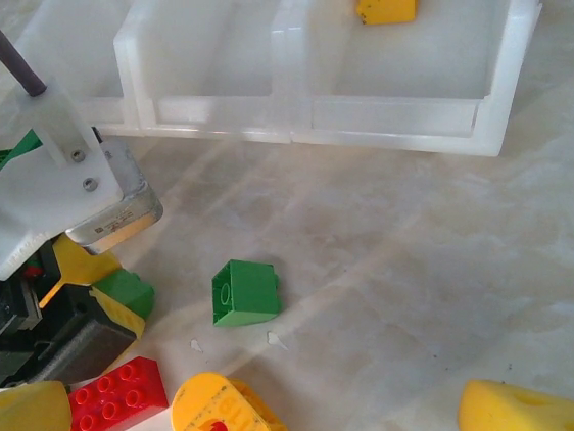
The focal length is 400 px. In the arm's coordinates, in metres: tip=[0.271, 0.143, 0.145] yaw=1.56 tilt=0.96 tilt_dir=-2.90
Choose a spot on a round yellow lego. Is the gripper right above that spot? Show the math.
Round yellow lego: at (228, 430)
Spot straight below the gripper: (350, 427)
Offset right in the image ≈ -0.055 m
Offset up in the image ≈ -0.002 m
Image right, in the arm's axes = (cos(yaw), sin(yaw)) = (cos(1.56), sin(1.56)) = (0.011, 1.000)
Image up, in the arm's axes = (-sin(yaw), cos(yaw)) = (-1.000, 0.011)
Move = offset right × image right + offset up × image up = -0.055 × (0.011, 1.000) + (-0.002) × (-1.000, 0.011) = (0.001, -0.055) m
New position = tip + move = (0.271, 0.143) + (0.001, -0.055) = (0.272, 0.088) m
Length of the move = √(0.001² + (-0.055)²) = 0.055 m
Lined up (within 0.02 m)? 0.055 ≥ 0.02, so no
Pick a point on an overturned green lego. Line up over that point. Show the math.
Overturned green lego: at (246, 292)
Spot straight below the gripper: (350, 427)
Offset right in the image ≈ -0.048 m
Offset up in the image ≈ 0.070 m
Image right, in the arm's axes = (cos(yaw), sin(yaw)) = (cos(1.56), sin(1.56)) = (0.011, 1.000)
Image up, in the arm's axes = (-sin(yaw), cos(yaw)) = (-1.000, 0.011)
Move = offset right × image right + offset up × image up = -0.048 × (0.011, 1.000) + 0.070 × (-1.000, 0.011) = (-0.071, -0.047) m
New position = tip + move = (0.271, 0.143) + (-0.071, -0.047) = (0.200, 0.096) m
Length of the move = √((-0.071)² + (-0.047)²) = 0.085 m
Lined up before moving (within 0.02 m)? 0.085 ≥ 0.02, so no
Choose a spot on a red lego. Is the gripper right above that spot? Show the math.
Red lego: at (114, 397)
Spot straight below the gripper: (350, 427)
Offset right in the image ≈ -0.133 m
Offset up in the image ≈ 0.017 m
Image right, in the arm's axes = (cos(yaw), sin(yaw)) = (cos(1.56), sin(1.56)) = (0.011, 1.000)
Image up, in the arm's axes = (-sin(yaw), cos(yaw)) = (-1.000, 0.011)
Move = offset right × image right + offset up × image up = -0.133 × (0.011, 1.000) + 0.017 × (-1.000, 0.011) = (-0.018, -0.133) m
New position = tip + move = (0.271, 0.143) + (-0.018, -0.133) = (0.253, 0.010) m
Length of the move = √((-0.018)² + (-0.133)²) = 0.134 m
Lined up (within 0.02 m)? 0.134 ≥ 0.02, so no
